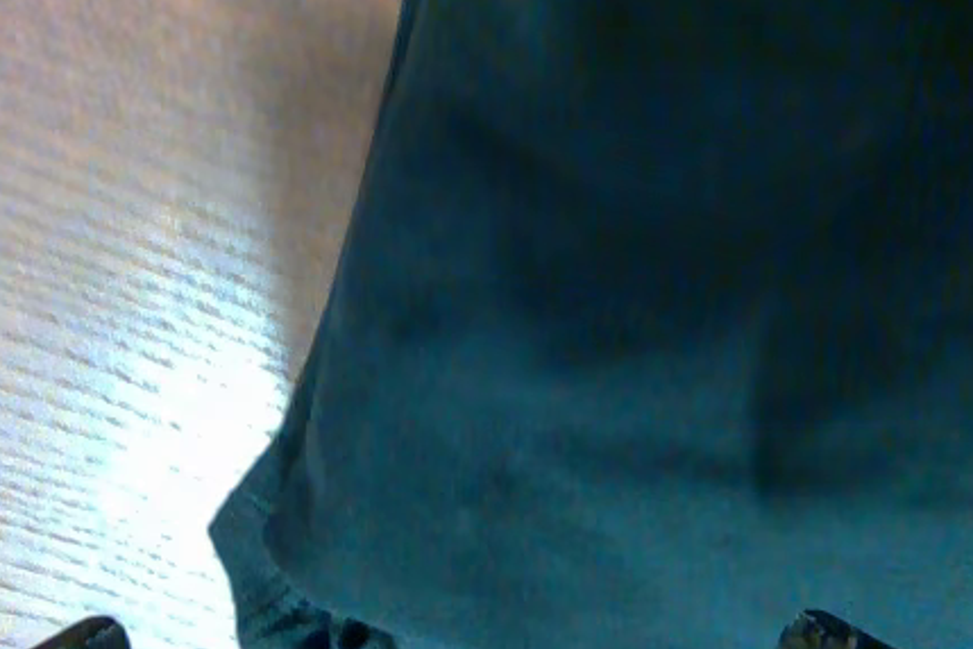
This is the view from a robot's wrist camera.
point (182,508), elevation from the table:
0.00 meters
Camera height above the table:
0.13 meters
